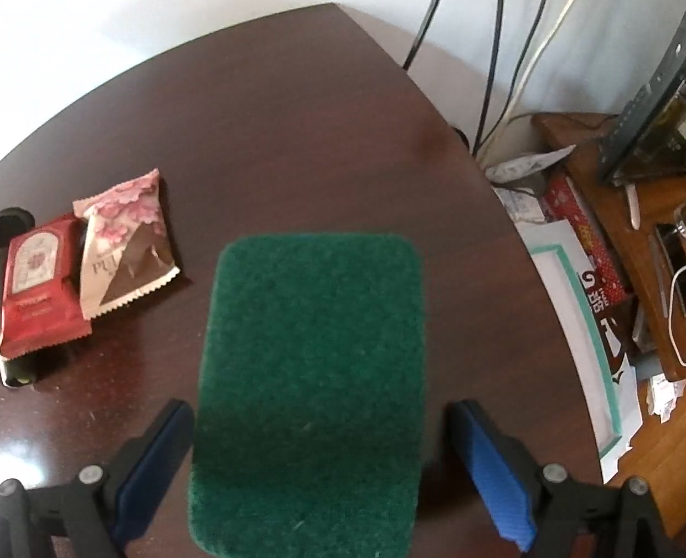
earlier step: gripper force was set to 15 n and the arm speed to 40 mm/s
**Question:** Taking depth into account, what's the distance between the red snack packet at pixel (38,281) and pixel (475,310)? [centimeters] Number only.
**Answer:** 20.7

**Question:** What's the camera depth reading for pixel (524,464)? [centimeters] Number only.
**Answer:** 7.1

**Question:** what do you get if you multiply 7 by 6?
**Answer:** 7 times 6 is 42.

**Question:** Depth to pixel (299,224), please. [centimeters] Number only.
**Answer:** 15.3

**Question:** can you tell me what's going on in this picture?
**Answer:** a gripper with blue-padded fingers is positioned around a green felt-like object on a dark wood table, with two small wrapped packets to the left and some clutter and cables off to the right.

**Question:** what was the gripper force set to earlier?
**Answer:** 15 n

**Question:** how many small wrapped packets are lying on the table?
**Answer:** two

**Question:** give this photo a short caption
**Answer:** a gripper reaches toward a fuzzy green rounded block on a dark wooden table.

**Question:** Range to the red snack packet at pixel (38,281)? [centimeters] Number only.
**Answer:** 11.9

